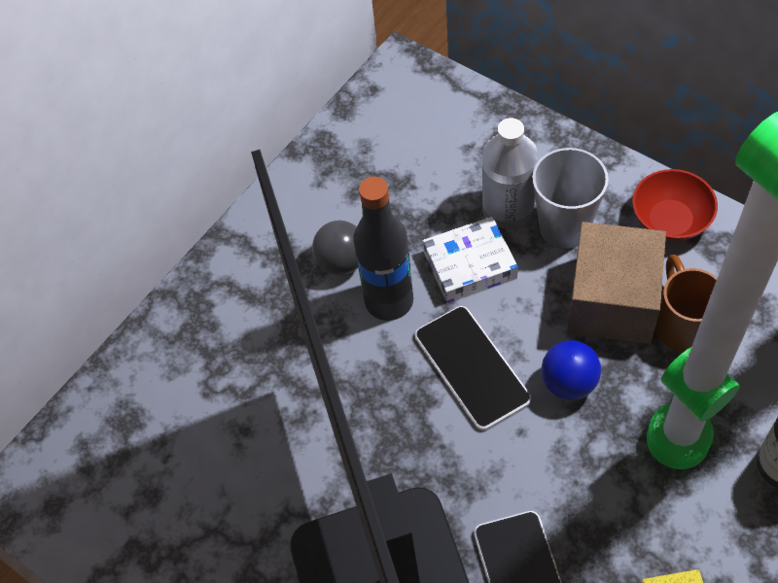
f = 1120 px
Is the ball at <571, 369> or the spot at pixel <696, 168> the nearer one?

the ball at <571, 369>

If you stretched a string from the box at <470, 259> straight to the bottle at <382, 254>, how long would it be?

16 centimeters

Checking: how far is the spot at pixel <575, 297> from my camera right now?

126 centimeters

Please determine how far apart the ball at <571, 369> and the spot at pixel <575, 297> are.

8 centimeters

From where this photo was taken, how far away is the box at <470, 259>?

135 centimeters

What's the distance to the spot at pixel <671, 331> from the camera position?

128 centimeters

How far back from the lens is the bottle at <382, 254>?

123 centimeters

